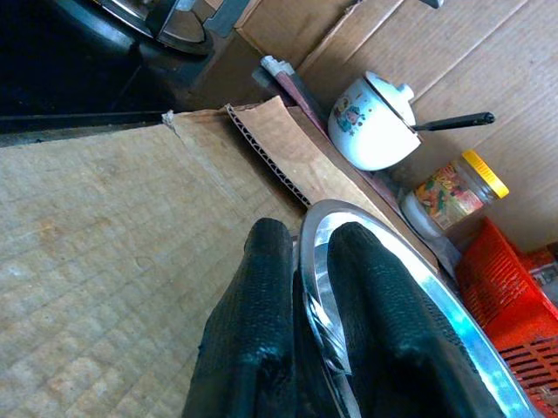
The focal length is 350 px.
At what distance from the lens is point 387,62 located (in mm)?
522

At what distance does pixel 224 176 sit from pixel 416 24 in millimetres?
431

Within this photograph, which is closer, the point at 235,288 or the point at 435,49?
the point at 235,288

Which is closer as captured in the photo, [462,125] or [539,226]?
[462,125]

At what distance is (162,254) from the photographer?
0.139 meters

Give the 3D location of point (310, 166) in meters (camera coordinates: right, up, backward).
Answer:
(0.029, 0.035, -0.324)

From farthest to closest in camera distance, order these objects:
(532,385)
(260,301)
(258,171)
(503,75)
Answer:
(503,75), (532,385), (258,171), (260,301)

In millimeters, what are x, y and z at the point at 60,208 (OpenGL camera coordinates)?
(-73, -1, -118)

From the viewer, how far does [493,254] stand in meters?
0.447

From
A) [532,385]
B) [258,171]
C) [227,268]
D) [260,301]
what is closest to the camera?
[260,301]

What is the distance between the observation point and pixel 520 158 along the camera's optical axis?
1.649ft

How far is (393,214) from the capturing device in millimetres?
463

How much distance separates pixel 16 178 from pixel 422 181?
1.764 ft

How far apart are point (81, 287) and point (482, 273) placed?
47.1 centimetres

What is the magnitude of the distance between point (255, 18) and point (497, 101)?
14.99 inches

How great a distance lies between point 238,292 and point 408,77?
0.533 m

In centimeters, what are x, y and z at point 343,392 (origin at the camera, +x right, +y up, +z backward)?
(1.5, -4.3, -8.0)

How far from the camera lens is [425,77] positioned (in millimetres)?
512

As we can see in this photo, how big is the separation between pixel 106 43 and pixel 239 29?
38.7cm

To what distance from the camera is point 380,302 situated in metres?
0.065

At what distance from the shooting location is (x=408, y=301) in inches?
2.51

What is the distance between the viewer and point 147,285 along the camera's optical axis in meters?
0.125

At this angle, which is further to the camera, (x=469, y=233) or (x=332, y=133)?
(x=469, y=233)
